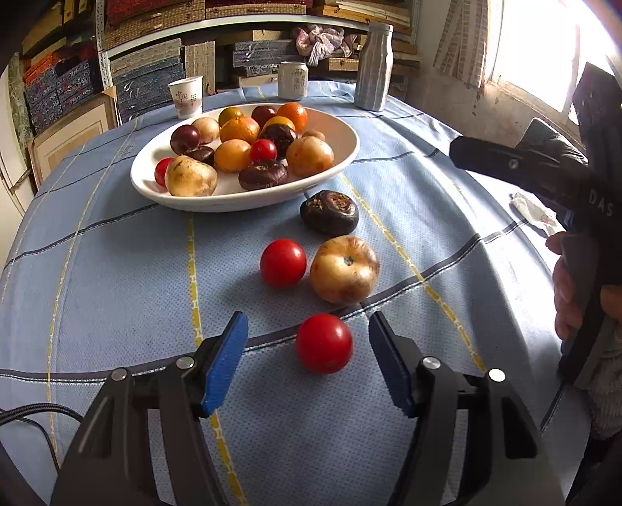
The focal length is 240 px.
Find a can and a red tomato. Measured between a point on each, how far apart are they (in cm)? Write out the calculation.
Can: pixel (292, 72), depth ≈ 38.8 cm
Red tomato: pixel (325, 339), depth ≈ 10.6 cm
Offset across the image ≈ 42.1 cm
Depth offset = 38.8 - 10.6 = 28.2 cm
Total distance = √(offset across the image² + depth offset²) = √(42.1² + 28.2²) = 50.7 cm
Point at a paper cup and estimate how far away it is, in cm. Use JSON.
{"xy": [186, 92], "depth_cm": 33.5}
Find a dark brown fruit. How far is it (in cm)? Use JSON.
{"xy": [264, 173], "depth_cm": 18.7}
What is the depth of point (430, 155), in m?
0.30
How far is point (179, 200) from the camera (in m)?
0.15
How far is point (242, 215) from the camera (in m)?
0.20
